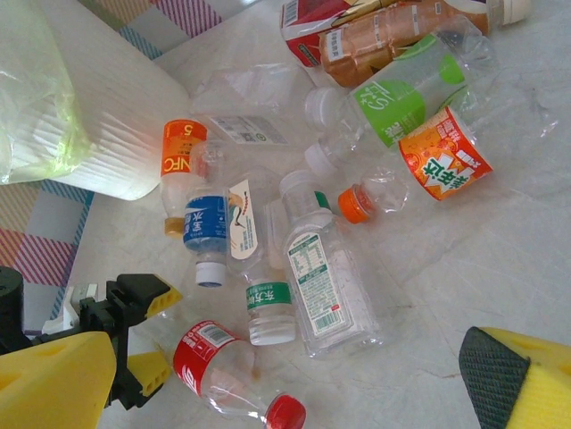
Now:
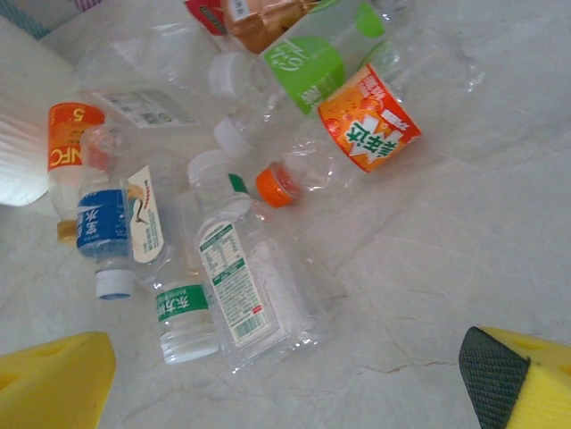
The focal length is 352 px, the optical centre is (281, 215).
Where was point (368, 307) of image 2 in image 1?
[430, 318]
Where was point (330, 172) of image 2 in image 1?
[405, 199]
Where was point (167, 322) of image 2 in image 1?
[254, 310]
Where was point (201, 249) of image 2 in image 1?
[289, 253]
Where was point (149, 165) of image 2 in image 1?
[248, 179]
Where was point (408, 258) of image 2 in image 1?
[471, 279]
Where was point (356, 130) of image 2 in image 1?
[432, 165]
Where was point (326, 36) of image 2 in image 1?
[411, 81]
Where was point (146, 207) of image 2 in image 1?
[244, 214]
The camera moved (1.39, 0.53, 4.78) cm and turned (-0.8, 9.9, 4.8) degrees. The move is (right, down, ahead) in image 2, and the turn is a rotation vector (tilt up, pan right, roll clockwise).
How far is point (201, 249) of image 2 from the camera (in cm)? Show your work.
Match in image 1: (289, 253)
Lens distortion: small
Without the rotation = (289, 253) rotated by (0.8, -9.9, -4.8) degrees = (231, 250)
Shift in x = 231 - 201 = 30 px
Pixels from centre = 231 - 281 = -50 px
Depth = (focal length * move right - pixels from centre * move ahead) / shift = (352 * 1.39 - (-50) * 4.78) / 30 = (489.28 - (-239)) / 30 = 728.28 / 30 = 24.3 cm
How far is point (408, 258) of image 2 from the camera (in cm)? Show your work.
Match in image 1: (471, 279)
Lens distortion: small
Without the rotation = (471, 279) rotated by (0.8, -9.9, -4.8) degrees = (402, 257)
Shift in x = 402 - 408 = -6 px, too small to triangulate
Depth ≈ 22.4 cm
